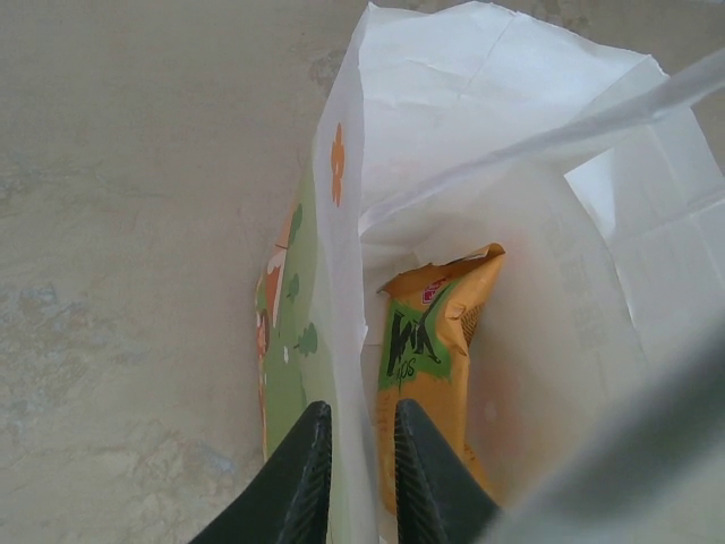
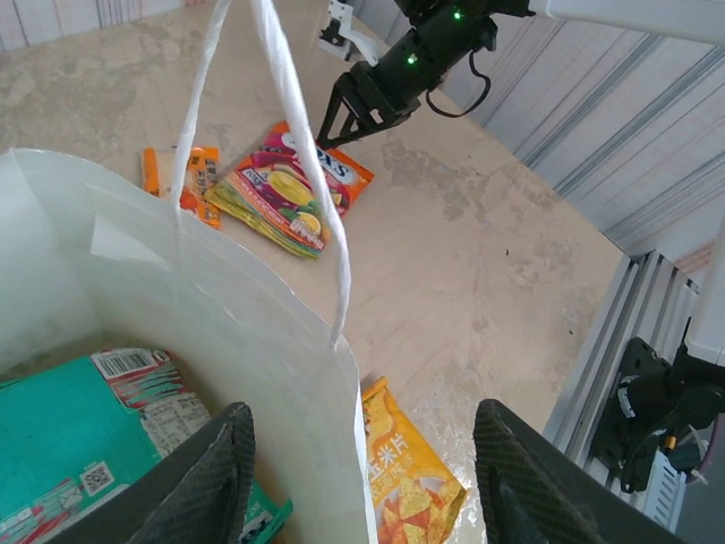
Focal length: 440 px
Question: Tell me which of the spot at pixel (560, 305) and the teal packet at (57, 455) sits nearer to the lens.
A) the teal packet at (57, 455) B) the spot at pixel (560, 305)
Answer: A

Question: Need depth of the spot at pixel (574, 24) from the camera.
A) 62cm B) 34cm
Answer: A

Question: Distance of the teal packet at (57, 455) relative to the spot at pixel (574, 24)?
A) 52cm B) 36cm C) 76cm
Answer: C

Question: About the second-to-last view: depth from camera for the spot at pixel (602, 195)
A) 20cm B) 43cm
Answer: A

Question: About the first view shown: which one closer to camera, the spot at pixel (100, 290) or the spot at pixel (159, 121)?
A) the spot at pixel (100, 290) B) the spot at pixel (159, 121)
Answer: A

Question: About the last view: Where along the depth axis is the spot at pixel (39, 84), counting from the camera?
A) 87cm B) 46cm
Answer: B

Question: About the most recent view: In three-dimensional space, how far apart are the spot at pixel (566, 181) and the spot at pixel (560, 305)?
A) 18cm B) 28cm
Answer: B

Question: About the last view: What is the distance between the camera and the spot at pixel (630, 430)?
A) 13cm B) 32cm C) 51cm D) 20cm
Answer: C

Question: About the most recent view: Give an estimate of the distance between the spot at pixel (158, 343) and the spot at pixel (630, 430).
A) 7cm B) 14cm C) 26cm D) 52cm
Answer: D

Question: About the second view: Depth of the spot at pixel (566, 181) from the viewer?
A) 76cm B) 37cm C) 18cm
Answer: A

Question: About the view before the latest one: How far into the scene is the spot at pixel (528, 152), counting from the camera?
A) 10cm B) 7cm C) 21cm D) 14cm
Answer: C

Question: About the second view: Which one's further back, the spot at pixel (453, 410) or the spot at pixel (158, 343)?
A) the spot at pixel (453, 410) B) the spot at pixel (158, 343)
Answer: A

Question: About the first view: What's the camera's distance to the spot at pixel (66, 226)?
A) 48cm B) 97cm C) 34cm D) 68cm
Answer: C

